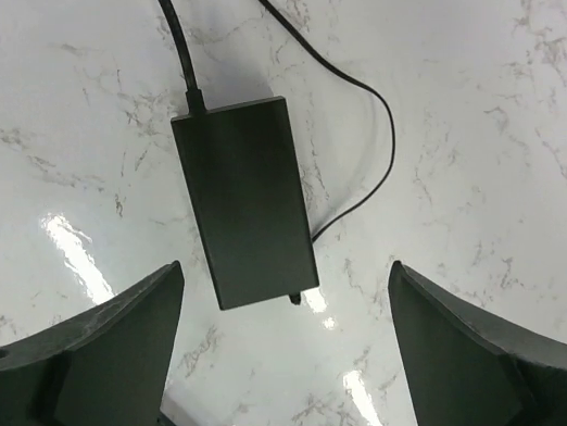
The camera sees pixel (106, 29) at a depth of 219 mm.
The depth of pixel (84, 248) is 244 mm.
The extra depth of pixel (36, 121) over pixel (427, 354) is 115 mm.
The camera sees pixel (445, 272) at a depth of 299 mm.
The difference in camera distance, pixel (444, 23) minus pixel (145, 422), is 143 mm.
